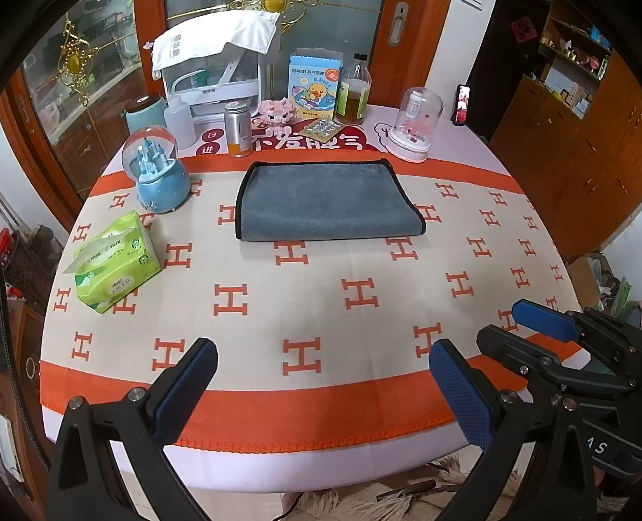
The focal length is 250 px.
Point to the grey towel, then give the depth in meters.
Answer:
(328,204), 0.415 meters

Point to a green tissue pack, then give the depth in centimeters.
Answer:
[116,264], 26.2 centimeters

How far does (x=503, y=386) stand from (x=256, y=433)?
14.27 inches

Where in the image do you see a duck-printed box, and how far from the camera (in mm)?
(316, 87), 526 mm

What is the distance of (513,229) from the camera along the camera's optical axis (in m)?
0.471

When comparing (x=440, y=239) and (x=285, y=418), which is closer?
(x=285, y=418)

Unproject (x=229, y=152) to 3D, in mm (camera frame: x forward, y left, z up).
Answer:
(474, 191, 228)

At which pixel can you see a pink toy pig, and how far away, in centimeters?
(277,112), 49.4 centimeters

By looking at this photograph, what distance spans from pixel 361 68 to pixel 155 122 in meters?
0.493

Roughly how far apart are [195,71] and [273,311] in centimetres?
63.0

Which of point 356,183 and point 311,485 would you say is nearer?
point 311,485

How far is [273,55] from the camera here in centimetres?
52.5

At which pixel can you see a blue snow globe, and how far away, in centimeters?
(159, 174), 33.6 centimeters

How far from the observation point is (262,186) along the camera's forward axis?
42.4cm

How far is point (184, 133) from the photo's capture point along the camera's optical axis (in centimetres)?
46.9

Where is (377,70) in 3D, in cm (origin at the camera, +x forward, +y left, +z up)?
(62.2, -17.8, 60.1)

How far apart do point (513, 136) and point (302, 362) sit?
244.0 centimetres

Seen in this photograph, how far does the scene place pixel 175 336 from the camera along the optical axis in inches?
11.18

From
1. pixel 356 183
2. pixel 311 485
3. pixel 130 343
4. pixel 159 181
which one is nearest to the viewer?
pixel 311 485

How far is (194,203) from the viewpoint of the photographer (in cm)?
40.4

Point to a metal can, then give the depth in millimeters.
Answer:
(238, 128), 427 millimeters

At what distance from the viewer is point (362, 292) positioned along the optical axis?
1.143 feet

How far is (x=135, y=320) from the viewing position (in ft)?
0.934
